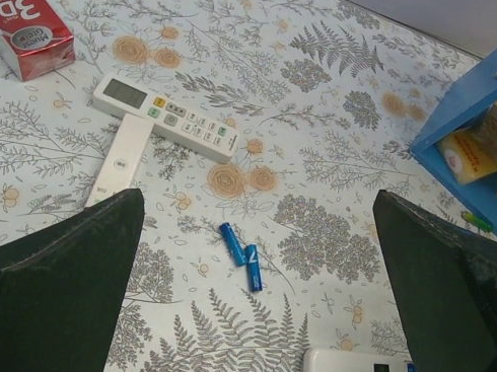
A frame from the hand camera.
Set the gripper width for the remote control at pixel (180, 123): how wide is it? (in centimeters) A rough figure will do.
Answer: 4 cm
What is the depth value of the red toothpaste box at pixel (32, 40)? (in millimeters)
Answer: 360 mm
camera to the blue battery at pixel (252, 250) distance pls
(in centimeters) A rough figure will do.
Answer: 38 cm
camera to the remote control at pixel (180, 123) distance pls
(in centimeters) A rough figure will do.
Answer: 40 cm
